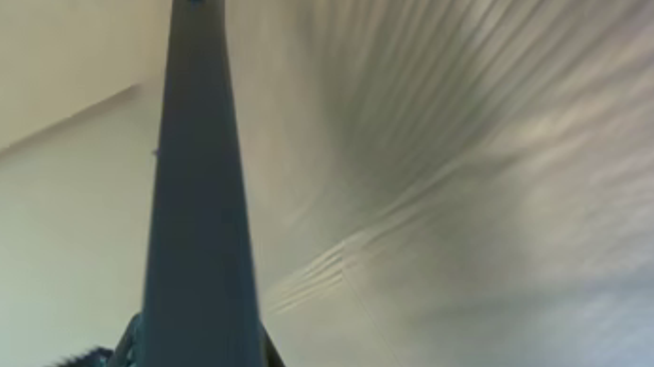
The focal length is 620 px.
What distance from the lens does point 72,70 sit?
2.594 feet

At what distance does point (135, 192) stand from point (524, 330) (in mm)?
746

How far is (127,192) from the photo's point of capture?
3.189ft

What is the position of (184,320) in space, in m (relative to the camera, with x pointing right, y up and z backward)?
(-0.016, -0.015, -0.067)

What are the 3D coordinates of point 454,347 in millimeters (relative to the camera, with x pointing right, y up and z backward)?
(83, -109, -448)

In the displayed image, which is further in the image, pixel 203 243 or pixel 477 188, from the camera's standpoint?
pixel 477 188

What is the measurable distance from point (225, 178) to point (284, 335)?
91.7 cm

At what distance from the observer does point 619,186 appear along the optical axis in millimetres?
246

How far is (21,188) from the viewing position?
0.92 meters

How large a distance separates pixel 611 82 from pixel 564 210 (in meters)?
0.07

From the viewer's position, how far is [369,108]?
365 millimetres

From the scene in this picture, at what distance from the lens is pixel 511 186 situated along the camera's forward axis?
0.979 ft

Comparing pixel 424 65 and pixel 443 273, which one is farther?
pixel 443 273

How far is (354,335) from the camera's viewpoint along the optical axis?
64.2 cm

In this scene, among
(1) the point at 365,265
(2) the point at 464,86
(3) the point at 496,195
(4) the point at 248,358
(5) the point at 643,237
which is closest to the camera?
(4) the point at 248,358

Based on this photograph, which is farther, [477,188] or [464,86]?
[477,188]

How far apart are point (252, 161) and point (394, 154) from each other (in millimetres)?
281

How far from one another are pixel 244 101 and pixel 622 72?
14.67 inches

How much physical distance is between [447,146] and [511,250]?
0.06 metres

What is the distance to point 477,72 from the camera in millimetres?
273

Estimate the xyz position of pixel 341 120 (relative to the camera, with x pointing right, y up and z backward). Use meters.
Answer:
(0.008, 0.041, -0.405)

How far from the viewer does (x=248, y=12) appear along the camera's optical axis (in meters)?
0.44

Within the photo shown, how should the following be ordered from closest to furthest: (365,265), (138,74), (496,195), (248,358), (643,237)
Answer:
(248,358)
(643,237)
(496,195)
(365,265)
(138,74)
